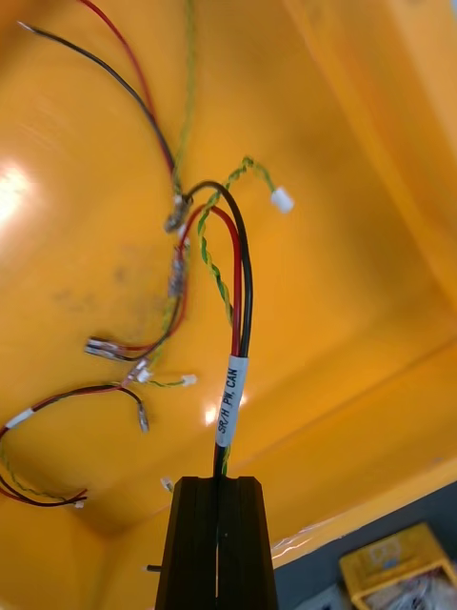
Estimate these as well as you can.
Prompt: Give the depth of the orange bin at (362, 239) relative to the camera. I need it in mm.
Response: 203 millimetres

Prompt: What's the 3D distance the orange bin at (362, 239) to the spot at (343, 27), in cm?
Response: 9.8 centimetres

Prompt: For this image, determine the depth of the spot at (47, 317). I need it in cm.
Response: 21.2 centimetres

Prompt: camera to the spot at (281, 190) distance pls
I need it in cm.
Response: 18.7 centimetres

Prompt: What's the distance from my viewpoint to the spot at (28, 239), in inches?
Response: 7.6 inches

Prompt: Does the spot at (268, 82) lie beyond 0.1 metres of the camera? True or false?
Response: True

